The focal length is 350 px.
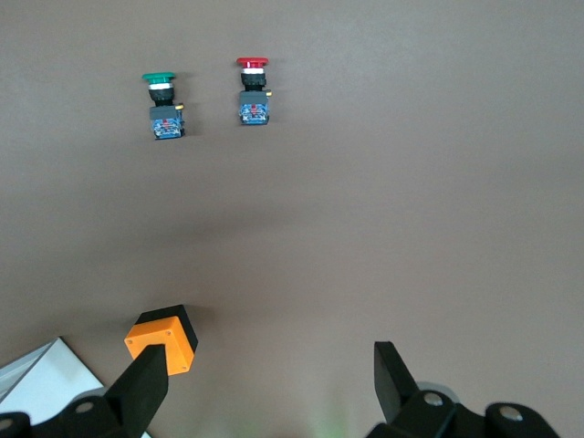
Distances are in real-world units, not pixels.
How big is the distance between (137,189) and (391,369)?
1.487 ft

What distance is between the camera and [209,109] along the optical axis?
45.6cm

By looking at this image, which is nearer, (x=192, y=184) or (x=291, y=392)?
(x=192, y=184)

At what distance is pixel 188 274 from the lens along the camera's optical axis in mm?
534

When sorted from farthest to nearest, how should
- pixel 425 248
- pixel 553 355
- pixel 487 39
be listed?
pixel 553 355, pixel 425 248, pixel 487 39

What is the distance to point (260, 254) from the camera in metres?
0.53

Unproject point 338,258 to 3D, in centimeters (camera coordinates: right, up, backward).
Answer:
(6.7, -5.8, -53.3)

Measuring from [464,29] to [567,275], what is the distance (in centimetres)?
41.0

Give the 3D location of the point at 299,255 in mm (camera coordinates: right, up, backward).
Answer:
(8, -53, -530)

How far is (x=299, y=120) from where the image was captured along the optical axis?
0.46m

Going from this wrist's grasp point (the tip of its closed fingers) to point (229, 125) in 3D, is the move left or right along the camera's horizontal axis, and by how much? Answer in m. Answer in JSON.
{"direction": "left", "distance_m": 0.074}

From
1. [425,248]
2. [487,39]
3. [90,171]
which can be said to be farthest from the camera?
[425,248]

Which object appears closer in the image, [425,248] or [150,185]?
[150,185]

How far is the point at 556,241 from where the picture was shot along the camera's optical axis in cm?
53.2

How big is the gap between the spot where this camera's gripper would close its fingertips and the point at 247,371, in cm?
48.7

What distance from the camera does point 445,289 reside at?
21.90 inches

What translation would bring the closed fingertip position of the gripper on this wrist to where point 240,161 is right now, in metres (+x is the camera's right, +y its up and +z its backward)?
(-0.062, 0.139, -0.316)

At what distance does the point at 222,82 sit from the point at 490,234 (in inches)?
17.27

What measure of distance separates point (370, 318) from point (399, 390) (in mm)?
478

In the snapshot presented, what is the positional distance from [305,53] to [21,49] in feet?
1.13

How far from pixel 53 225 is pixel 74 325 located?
0.557ft

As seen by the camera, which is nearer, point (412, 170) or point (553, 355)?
point (412, 170)

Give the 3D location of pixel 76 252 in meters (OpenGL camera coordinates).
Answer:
(-0.322, -0.047, -0.518)

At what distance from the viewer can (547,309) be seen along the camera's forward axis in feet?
1.89

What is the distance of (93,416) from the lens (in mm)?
99

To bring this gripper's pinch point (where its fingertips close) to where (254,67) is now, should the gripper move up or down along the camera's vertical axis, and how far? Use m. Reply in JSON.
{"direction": "up", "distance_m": 0.241}

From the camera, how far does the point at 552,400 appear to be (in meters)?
0.64
